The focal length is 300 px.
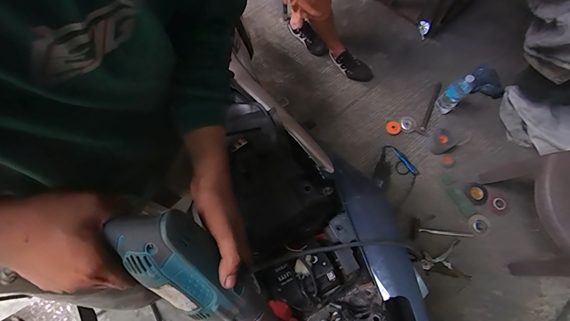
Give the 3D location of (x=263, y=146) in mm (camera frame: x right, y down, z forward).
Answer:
(-49, -31, 677)

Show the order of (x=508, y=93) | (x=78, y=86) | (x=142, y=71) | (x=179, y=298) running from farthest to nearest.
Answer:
1. (x=508, y=93)
2. (x=179, y=298)
3. (x=142, y=71)
4. (x=78, y=86)

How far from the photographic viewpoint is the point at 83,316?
2.781 feet

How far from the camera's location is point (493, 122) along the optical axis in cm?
148.3

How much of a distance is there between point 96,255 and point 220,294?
0.422 feet

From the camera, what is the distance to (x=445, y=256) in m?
1.27

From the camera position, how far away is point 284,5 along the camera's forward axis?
165.8 centimetres

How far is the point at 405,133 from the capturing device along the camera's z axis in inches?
56.78

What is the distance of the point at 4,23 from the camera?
6.40 inches

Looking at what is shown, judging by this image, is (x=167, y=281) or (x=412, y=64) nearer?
(x=167, y=281)

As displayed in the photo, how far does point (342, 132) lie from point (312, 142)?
0.87m

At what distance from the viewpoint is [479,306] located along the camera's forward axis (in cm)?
122.7

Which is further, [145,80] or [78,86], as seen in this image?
[145,80]

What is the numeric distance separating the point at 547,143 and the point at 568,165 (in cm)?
29.9

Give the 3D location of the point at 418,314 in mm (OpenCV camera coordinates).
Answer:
(198, 229, 450)

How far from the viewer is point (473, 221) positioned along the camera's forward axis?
132.1 centimetres

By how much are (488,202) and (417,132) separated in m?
0.43

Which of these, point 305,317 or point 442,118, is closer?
point 305,317

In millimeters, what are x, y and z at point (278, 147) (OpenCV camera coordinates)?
(-15, -29, 666)

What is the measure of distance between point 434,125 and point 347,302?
115.6cm

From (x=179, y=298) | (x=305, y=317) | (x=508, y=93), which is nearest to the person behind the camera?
(x=179, y=298)

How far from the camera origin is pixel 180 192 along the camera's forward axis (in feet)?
1.91

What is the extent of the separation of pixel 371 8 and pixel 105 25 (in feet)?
5.70
